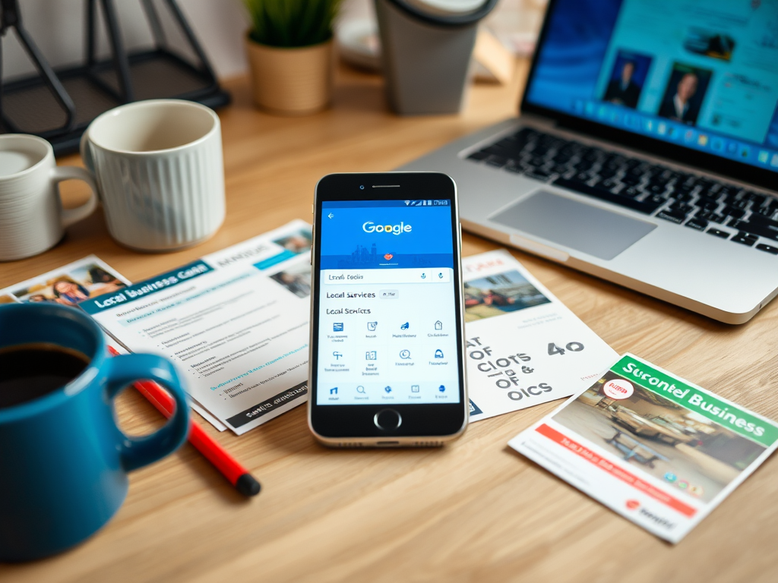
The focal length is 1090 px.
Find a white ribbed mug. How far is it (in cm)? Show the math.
Location: (159, 172)
Edge pixels: (135, 102), (182, 247)
Size in the image = sqrt((182 - 135)^2 + (247 - 102)^2) = 152 px
Physical size: about 8.7 cm
Distance from the camera = focal length * physical size / size in the image = 1090 * 8.7 / 152 = 62.4 cm
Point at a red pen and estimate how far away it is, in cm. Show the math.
Location: (200, 439)
Edge pixels: (108, 349), (256, 493)
Size in the image = sqrt((256 - 108)^2 + (493 - 349)^2) = 206 px
Physical size: about 9.5 cm
Distance from the camera = focal length * physical size / size in the image = 1090 * 9.5 / 206 = 50.3 cm
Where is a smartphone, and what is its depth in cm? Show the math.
Location: (387, 312)
Edge pixels: (385, 174), (387, 445)
Size in the image = sqrt((387 - 385)^2 + (445 - 174)^2) = 271 px
Physical size: about 13.1 cm
Distance from the camera = focal length * physical size / size in the image = 1090 * 13.1 / 271 = 52.7 cm
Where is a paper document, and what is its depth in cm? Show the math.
Location: (227, 325)
Edge pixels: (79, 306), (306, 328)
Size in the image = sqrt((306 - 79)^2 + (328 - 306)^2) = 228 px
Physical size: about 12.3 cm
Distance from the camera = focal length * physical size / size in the image = 1090 * 12.3 / 228 = 58.8 cm
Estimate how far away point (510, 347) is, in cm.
57.3
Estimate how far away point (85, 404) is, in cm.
44.2
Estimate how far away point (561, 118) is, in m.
0.755
